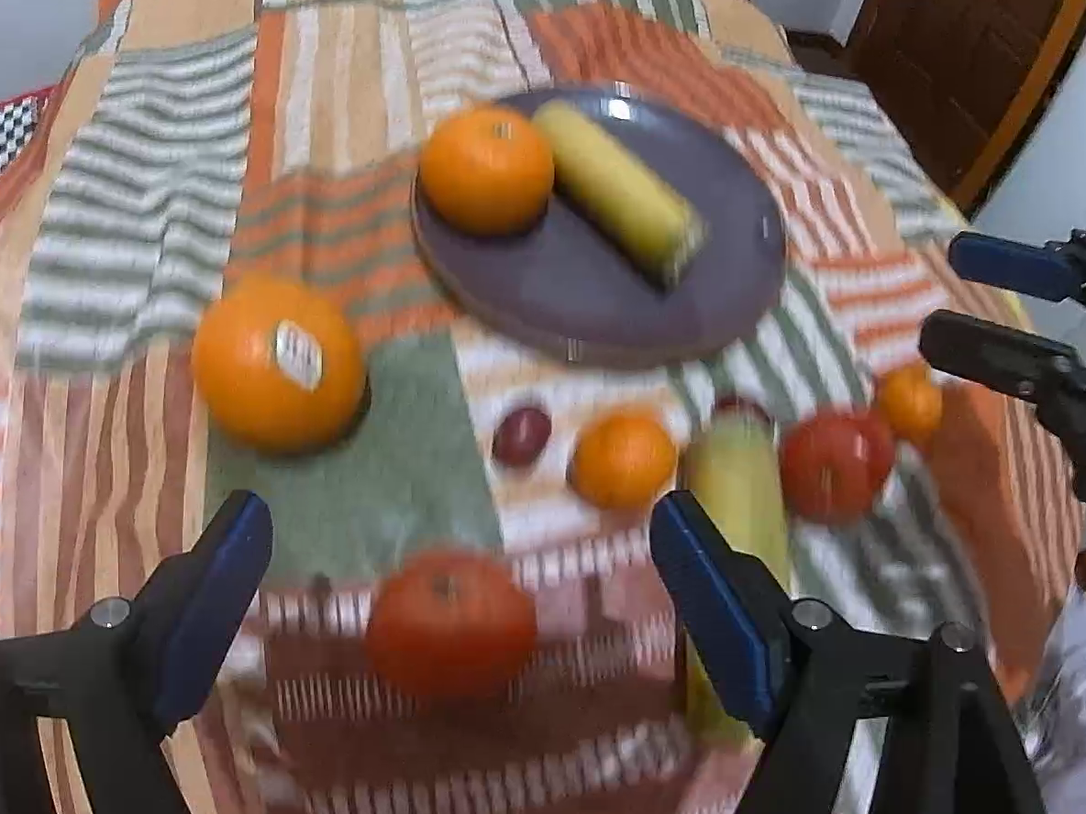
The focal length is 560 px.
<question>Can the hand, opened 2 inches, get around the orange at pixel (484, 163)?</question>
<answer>No</answer>
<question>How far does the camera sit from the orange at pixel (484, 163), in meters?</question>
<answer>0.238 meters</answer>
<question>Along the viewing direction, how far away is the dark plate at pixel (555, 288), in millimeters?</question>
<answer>252 millimeters</answer>
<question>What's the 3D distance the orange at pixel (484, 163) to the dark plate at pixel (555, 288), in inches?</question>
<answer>2.5 inches</answer>
